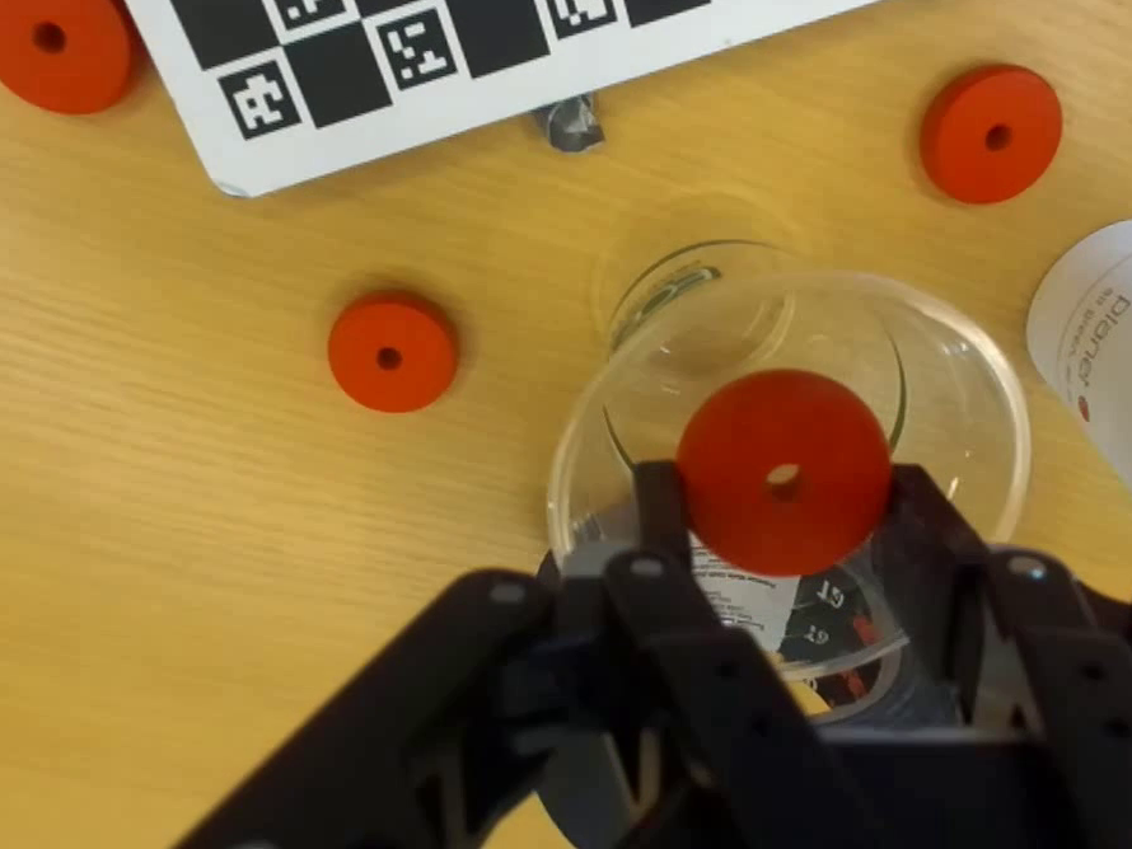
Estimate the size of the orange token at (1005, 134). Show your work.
True size ≈ 3.8 cm
Endpoints: (921, 134), (1061, 134)
Size in the image = 1061 - 921 = 140 px
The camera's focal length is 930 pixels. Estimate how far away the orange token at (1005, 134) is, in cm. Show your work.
Depth = focal length × true size / size in the image = 930 × 3.8 / 140 = 25.2 cm
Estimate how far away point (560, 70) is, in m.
0.225
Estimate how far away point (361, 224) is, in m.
0.259
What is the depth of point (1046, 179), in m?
0.269
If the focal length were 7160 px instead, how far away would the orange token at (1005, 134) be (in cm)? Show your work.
Depth = focal length × true size / size in the image = 7160 × 3.8 / 140 = 194.3 cm
